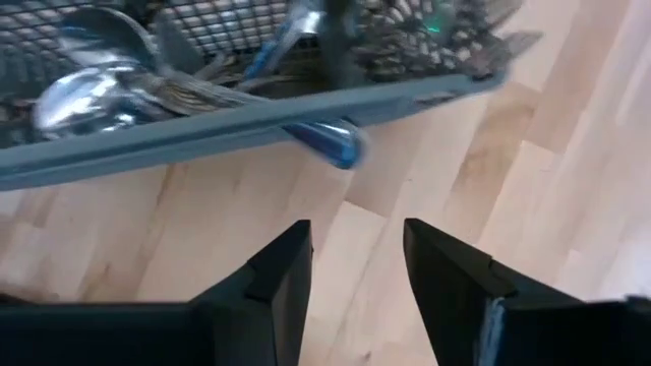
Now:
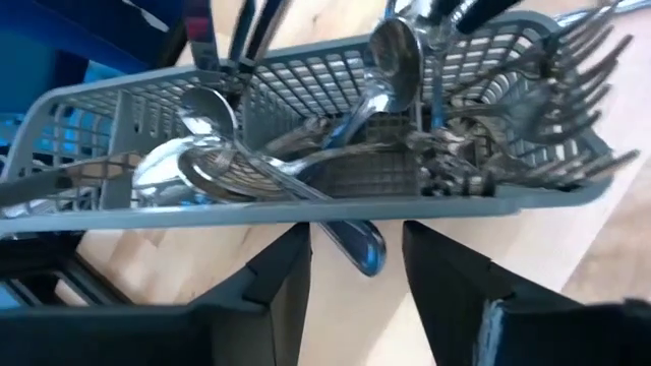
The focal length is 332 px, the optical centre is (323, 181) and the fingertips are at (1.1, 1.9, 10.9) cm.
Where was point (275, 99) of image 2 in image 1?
[179, 30]
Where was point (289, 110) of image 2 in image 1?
[194, 45]
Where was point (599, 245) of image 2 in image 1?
[474, 146]
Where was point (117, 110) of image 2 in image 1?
out of view
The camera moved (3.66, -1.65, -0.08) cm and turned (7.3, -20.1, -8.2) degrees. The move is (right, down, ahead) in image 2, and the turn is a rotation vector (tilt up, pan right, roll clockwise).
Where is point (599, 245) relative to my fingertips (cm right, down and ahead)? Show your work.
Same point in image 1: (474, 146)
Lens distortion: small
Corrected for the turn = (474, 146) rotated by (-7.3, 20.1, 8.2) degrees = (651, 223)
Parallax in x = 651 − 599 = 52 px
Pixels from centre = 651 − 323 = 328 px
Depth = (focal length × move right − pixels from centre × move ahead) ÷ parallax = (332 × 3.66 − 328 × (-0.08)) ÷ 52 = (1215.12 − (-26.24)) ÷ 52 = 1241.36 ÷ 52 = 23.9 cm
Right of the camera ≈ 20.2 cm
Down from the camera ≈ 4.7 cm
From the fingertips = (right, down, depth) − fingertips = (20.2, 4.7, 23.9) − (1.1, 1.9, 10.9) = (19.1, 2.8, 13.0) cm
If I closed now, would that point be between the fingertips? no
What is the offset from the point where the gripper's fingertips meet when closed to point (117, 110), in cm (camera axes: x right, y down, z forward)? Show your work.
Same point in image 1: out of view, so can't triangulate
Depth by eye ≈ 21.5 cm
Right of the camera ≈ -13.5 cm
Down from the camera ≈ -4.6 cm
From the fingertips = (right, down, depth) − fingertips = (-13.5, -4.6, 21.5) − (1.1, 1.9, 10.9) = (-14.6, -6.5, 10.6) cm
If I closed now, would that point be between the fingertips? no
